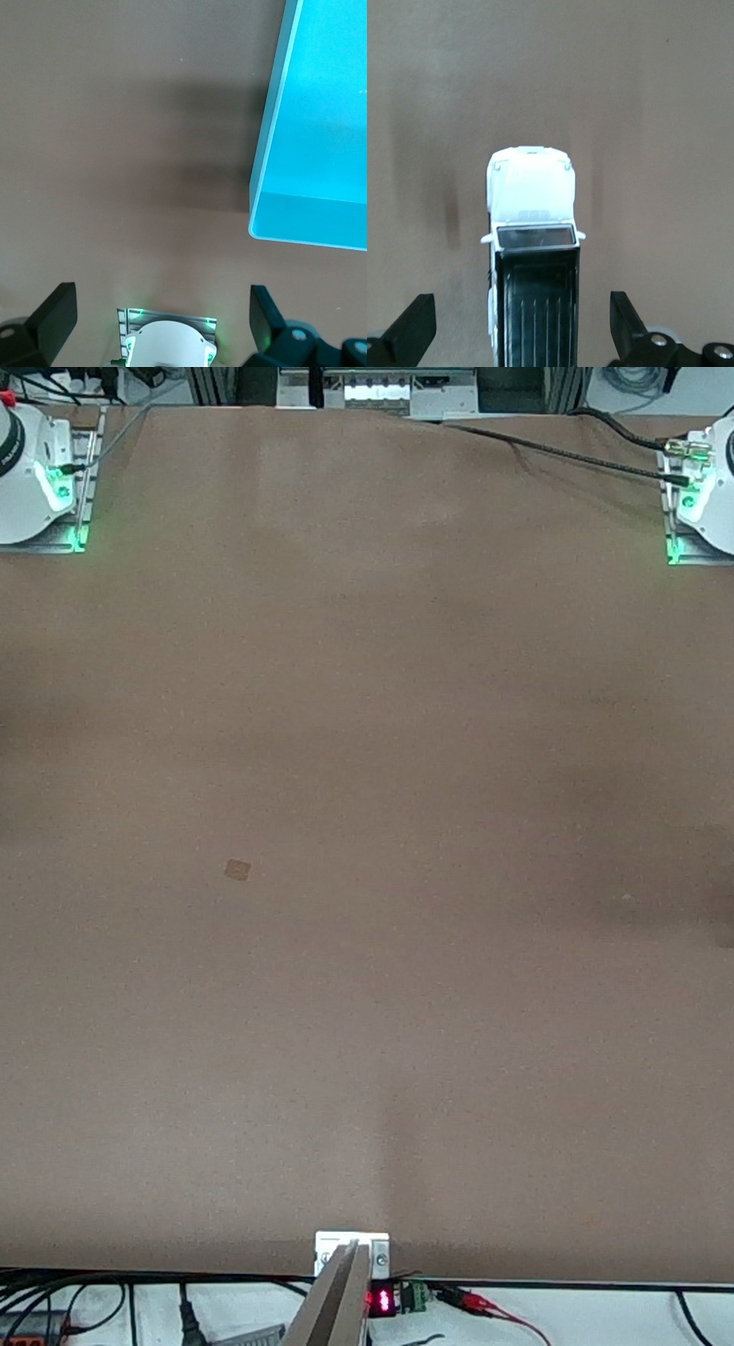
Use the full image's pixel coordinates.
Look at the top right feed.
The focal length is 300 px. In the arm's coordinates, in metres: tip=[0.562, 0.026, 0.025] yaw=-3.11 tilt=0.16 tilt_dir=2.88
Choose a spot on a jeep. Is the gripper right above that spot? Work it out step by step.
Jeep: pixel (530, 252)
Going straight down, the gripper lands at: (524, 298)
Offset right in the picture ~ 0.002 m
Offset up in the picture ~ 0.032 m
Picture right, in the arm's axes = (cos(yaw), sin(yaw)) = (cos(-3.11), sin(-3.11)) = (-1.000, -0.032)
Picture up, in the arm's axes = (-sin(yaw), cos(yaw)) = (0.032, -1.000)
Move = offset right * picture right + offset up * picture up = 0.002 * (-1.000, -0.032) + 0.032 * (0.032, -1.000) = (-0.001, -0.032) m
Goal = tip + move = (0.562, 0.026) + (-0.001, -0.032) = (0.561, -0.006) m
Length of the move = sqrt((-0.001)**2 + (-0.032)**2) = 0.032 m
Lined up (within 0.02 m)? 0.032 >= 0.02, so no
